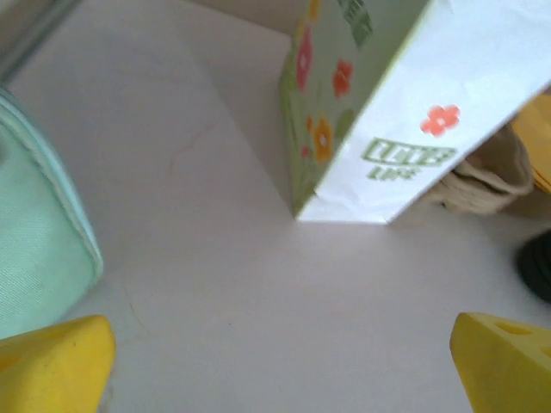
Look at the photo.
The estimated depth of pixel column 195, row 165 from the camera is 356 mm.
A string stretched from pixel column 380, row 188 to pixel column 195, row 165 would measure 187 mm.
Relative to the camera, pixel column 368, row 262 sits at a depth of 351 mm.
